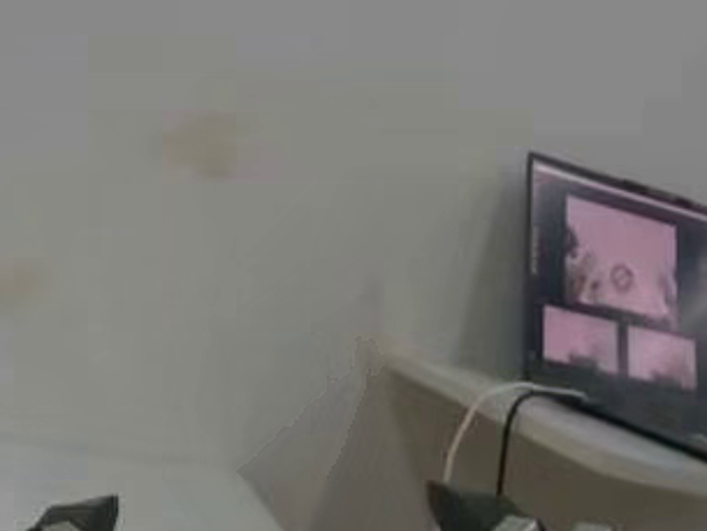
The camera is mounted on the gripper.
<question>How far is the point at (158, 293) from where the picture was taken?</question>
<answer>around 0.753 metres</answer>
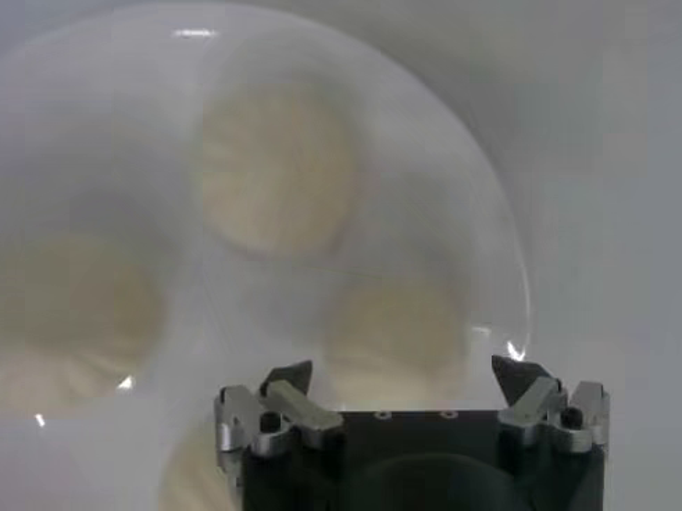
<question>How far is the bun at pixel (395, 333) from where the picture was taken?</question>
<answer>around 0.256 metres</answer>
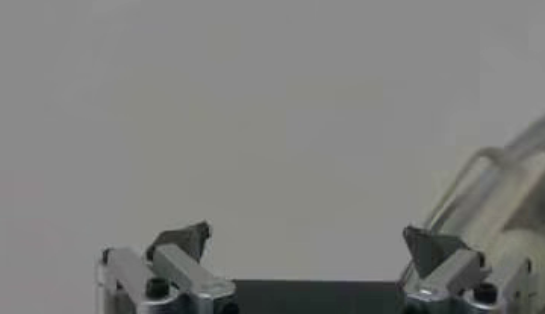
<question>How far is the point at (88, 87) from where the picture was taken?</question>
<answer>around 0.657 metres</answer>
